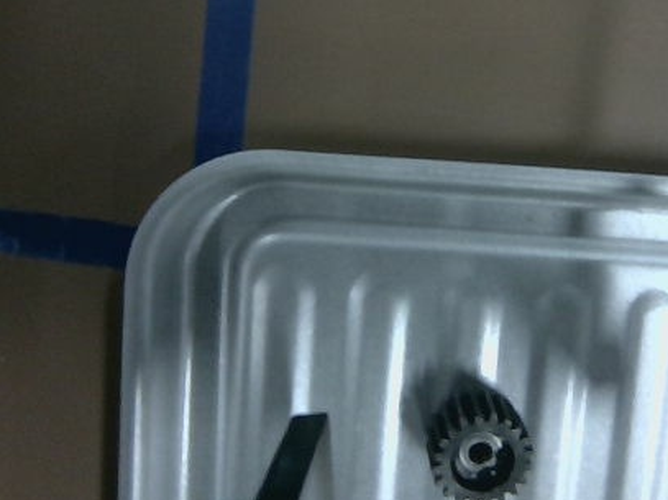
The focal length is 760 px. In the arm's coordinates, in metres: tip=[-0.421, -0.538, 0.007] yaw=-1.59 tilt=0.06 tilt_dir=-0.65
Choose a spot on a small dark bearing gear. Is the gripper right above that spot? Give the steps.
Small dark bearing gear: at (480, 446)
Where the gripper would land: (504, 443)
Offset right in the picture ~ -0.006 m
Offset up in the picture ~ 0.000 m
Picture right, in the arm's axes = (cos(yaw), sin(yaw)) = (cos(-1.59), sin(-1.59)) = (-0.019, -1.000)
Picture up, in the arm's axes = (-sin(yaw), cos(yaw)) = (1.000, -0.019)
Move = offset right * picture right + offset up * picture up = -0.006 * (-0.019, -1.000) + 0.000 * (1.000, -0.019) = (0.000, 0.006) m
Goal = tip + move = (-0.421, -0.538) + (0.000, 0.006) = (-0.421, -0.532) m
Length of the move = sqrt(0.000**2 + 0.006**2) = 0.006 m
Lined up (within 0.02 m)? 0.006 < 0.02, so yes
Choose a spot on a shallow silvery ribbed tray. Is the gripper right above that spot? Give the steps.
Shallow silvery ribbed tray: at (301, 282)
Where the gripper would land: (504, 443)
Offset right in the picture ~ -0.043 m
Offset up in the picture ~ 0.034 m
Picture right, in the arm's axes = (cos(yaw), sin(yaw)) = (cos(-1.59), sin(-1.59)) = (-0.019, -1.000)
Picture up, in the arm's axes = (-sin(yaw), cos(yaw)) = (1.000, -0.019)
Move = offset right * picture right + offset up * picture up = -0.043 * (-0.019, -1.000) + 0.034 * (1.000, -0.019) = (0.035, 0.042) m
Goal = tip + move = (-0.421, -0.538) + (0.035, 0.042) = (-0.386, -0.496) m
Length of the move = sqrt(0.035**2 + 0.042**2) = 0.055 m
Lined up (within 0.02 m)? 0.055 >= 0.02, so no
